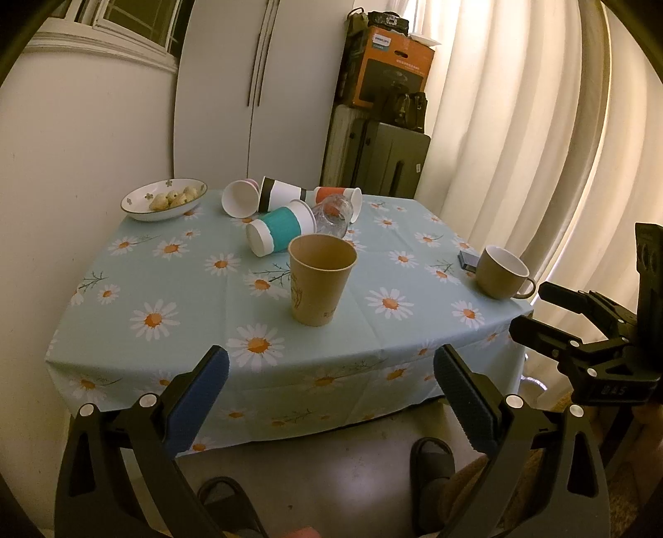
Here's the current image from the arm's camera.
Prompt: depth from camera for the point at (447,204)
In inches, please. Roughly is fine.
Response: 47 inches

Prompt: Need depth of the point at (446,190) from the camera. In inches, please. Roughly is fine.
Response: 47 inches

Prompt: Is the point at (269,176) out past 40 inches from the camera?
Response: Yes

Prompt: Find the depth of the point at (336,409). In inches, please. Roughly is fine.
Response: 14 inches

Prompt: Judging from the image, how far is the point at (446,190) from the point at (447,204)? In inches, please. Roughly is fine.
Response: 3 inches

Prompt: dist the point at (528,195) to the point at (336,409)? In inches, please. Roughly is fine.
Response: 37 inches

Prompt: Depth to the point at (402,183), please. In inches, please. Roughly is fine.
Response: 51 inches

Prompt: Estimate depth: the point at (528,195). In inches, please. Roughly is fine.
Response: 28 inches

